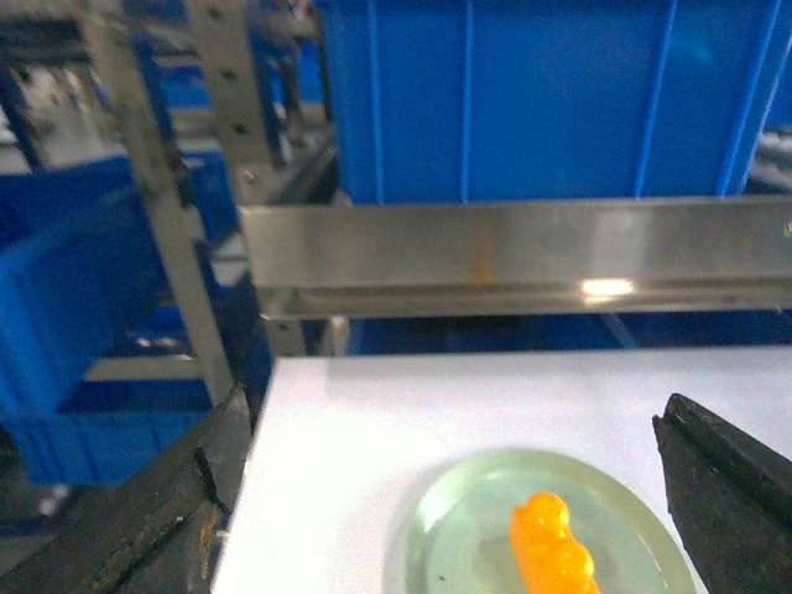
Is the gap between the gripper fingertips and the green plate at pixel (459, 545) larger than 500 mm, measured in a straight line? Write 1 for yes and 0 for no.
=> 0
gripper needs to line up with the yellow block at pixel (553, 559) — move left or right?
=> right
Would the fingertips move past the yellow block at pixel (553, 559) with the gripper advancing 40 mm? Write 1 for yes and 0 for no.
=> 0
